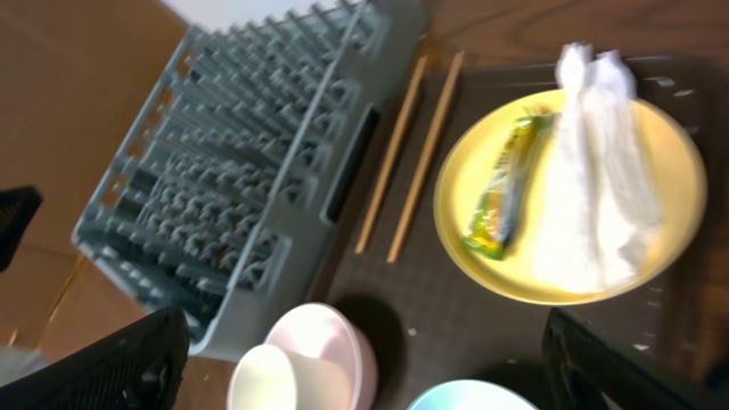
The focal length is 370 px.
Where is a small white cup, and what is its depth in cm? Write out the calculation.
Pixel: (281, 380)
Edge pixels: (232, 376), (346, 376)
Size in the image = 346 - 232 = 114 px
True size ≈ 9.6 cm
Depth = focal length × true size / size in the image = 370 × 9.6 / 114 = 31.2 cm
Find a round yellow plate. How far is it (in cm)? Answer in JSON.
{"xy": [505, 277], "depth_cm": 29.6}
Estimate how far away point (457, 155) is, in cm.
35.0
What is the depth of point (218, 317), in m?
0.336
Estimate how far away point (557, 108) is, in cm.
30.7
